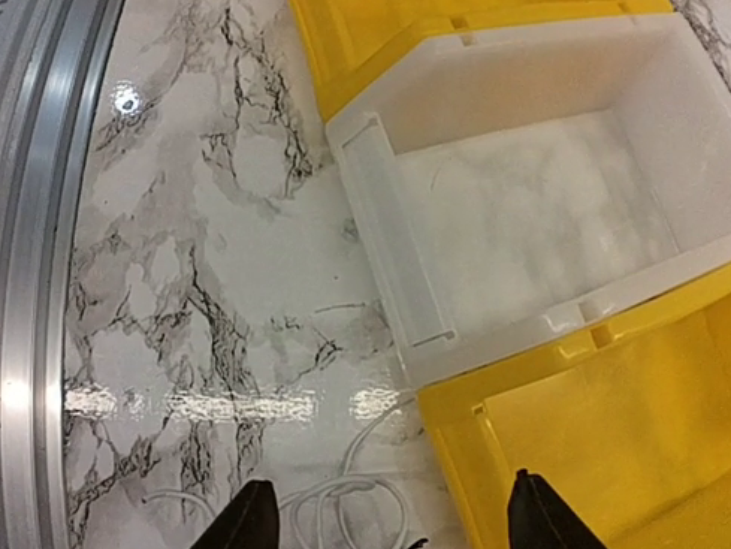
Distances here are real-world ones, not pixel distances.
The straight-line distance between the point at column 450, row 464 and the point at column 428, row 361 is 4.1 centimetres.
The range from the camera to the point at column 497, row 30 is 18.8 centimetres.
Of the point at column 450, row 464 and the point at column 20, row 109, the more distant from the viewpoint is the point at column 20, row 109.
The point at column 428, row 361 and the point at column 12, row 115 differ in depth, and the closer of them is the point at column 428, row 361.
